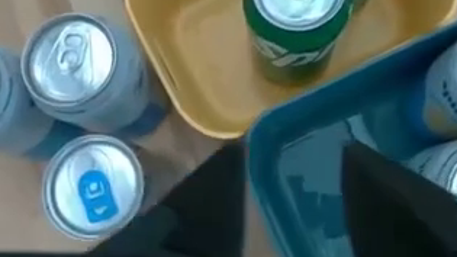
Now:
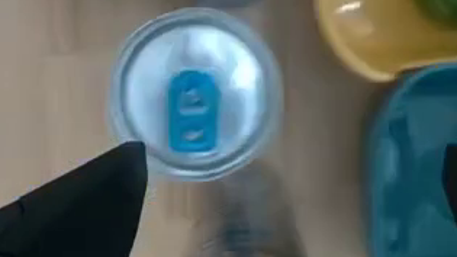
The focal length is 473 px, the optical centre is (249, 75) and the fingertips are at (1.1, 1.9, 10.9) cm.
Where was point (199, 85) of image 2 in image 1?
[94, 179]
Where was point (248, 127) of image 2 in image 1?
[131, 191]
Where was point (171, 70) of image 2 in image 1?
[76, 177]
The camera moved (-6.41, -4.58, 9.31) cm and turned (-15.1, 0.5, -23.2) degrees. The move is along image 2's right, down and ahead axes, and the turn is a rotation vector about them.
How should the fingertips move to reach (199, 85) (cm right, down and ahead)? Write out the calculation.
Same point in image 1: (94, 179)
Lens distortion: small
With the camera's turn undone = (94, 179) rotated by (15.1, -0.5, 23.2) degrees = (87, -14)
Disparity in x = 87 - 199 = -112 px
Pixels from centre = 87 - 249 = -162 px
Depth = (focal length * move right - pixels from centre * move ahead) / disparity = (473 * (-6.41) - (-162) * 9.31) / (-112) = (-3031.93 - (-1508.22)) / (-112) = -1523.71 / (-112) = 13.6 cm
Right of the camera = (x - centre x) * depth / focal length = (199 - 249) * 13.6 / 473 = -1.4 cm
Down from the camera = (y - centre y) * depth / focal length = (85 - 75) * 13.6 / 473 = 0.3 cm
From the fingertips = (right, down, depth) - fingertips = (-1.4, 0.3, 13.6) - (1.1, 1.9, 10.9) = (-2.5, -1.6, 2.7) cm
Would closing now pinch that exact spot? no
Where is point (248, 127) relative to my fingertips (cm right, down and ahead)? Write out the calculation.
Same point in image 1: (131, 191)
Lens distortion: small
With the camera's turn undone = (131, 191) rotated by (15.1, -0.5, 23.2) degrees = (118, 12)
Disparity in x = 118 - 248 = -130 px
Pixels from centre = 118 - 249 = -131 px
Depth = (focal length * move right - pixels from centre * move ahead) / disparity = (473 * (-6.41) - (-131) * 9.31) / (-130) = (-3031.93 - (-1219.61)) / (-130) = -1812.32 / (-130) = 13.9 cm
Right of the camera = (x - centre x) * depth / focal length = (248 - 249) * 13.9 / 473 = 0.0 cm
Down from the camera = (y - centre y) * depth / focal length = (127 - 75) * 13.9 / 473 = 1.5 cm
From the fingertips = (right, down, depth) - fingertips = (0.0, 1.5, 13.9) - (1.1, 1.9, 10.9) = (-1.1, -0.4, 3.0) cm
Would closing now pinch that exact spot? no
